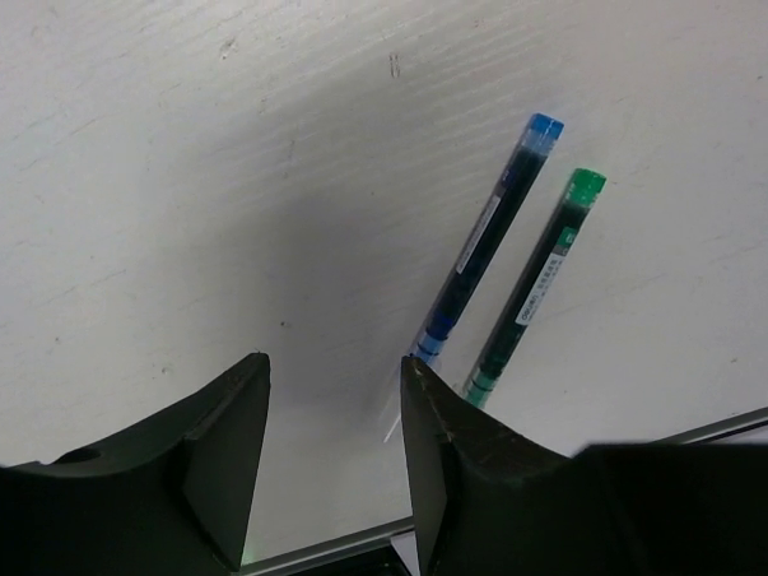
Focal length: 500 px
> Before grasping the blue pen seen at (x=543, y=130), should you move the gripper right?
yes
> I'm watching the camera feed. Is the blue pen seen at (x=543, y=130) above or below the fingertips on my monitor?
The blue pen seen at (x=543, y=130) appears above the fingertips in the camera image.
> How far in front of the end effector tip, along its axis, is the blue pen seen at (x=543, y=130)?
2.4 inches in the pointing direction.
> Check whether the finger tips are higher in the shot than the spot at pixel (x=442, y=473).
Yes.
